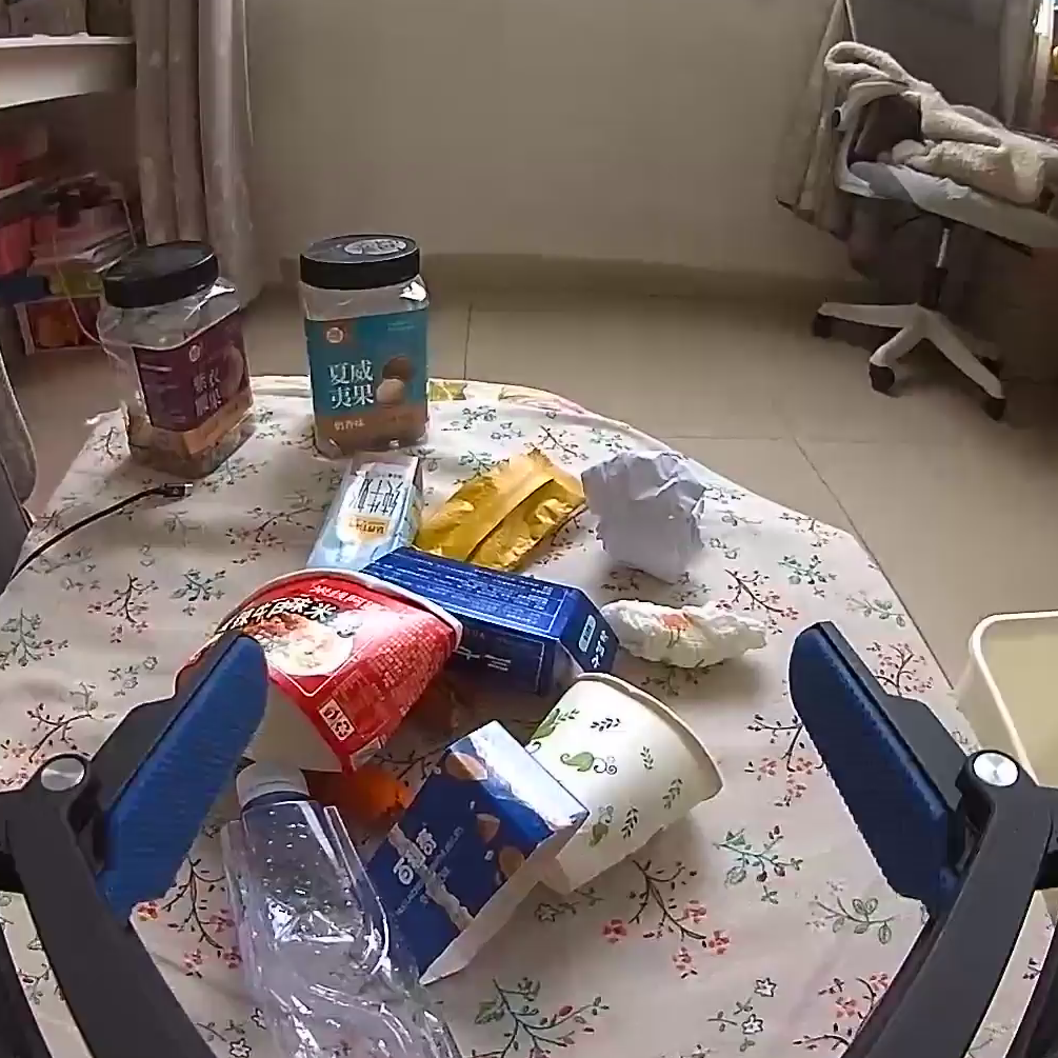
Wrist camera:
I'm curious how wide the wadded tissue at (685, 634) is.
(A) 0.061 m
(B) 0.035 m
(B) 0.035 m
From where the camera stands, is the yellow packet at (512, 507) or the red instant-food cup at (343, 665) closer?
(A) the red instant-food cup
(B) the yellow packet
(A) the red instant-food cup
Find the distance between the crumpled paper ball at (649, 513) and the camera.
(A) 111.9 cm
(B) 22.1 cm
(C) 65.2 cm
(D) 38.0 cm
(D) 38.0 cm
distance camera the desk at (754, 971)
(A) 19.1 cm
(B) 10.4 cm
(A) 19.1 cm
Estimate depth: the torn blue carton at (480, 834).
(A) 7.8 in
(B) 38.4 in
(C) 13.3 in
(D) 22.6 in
(A) 7.8 in
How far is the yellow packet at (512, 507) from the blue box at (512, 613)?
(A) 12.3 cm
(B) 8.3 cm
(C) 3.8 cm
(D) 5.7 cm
(A) 12.3 cm
